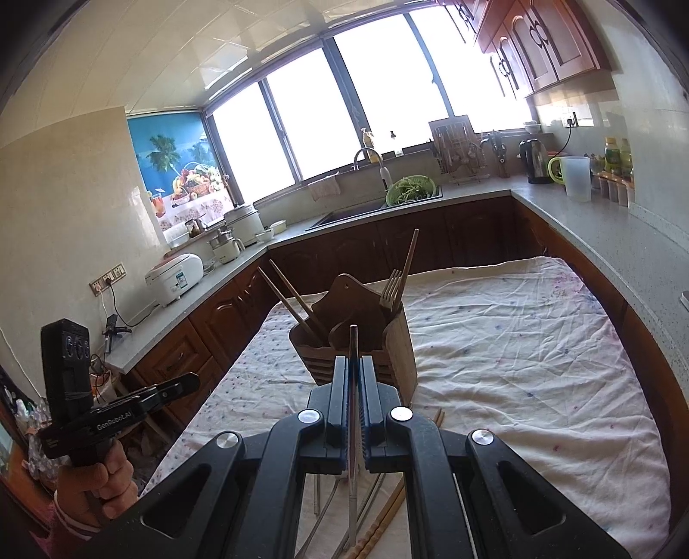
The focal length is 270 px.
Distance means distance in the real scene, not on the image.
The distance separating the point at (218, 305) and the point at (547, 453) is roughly 1.356 m.
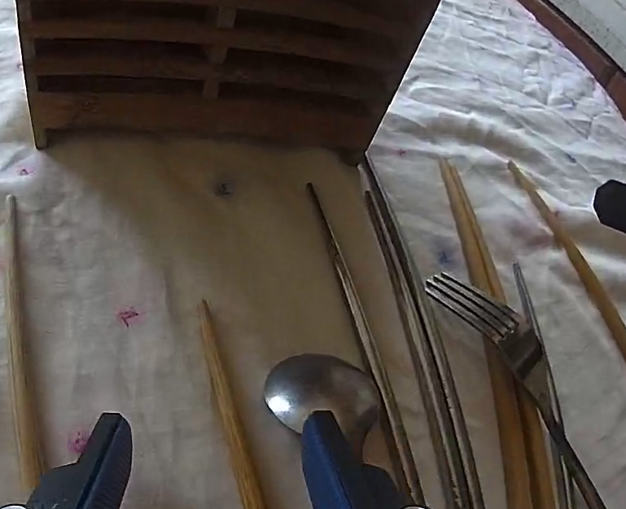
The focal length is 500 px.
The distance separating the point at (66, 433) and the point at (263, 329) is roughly 0.069 m.
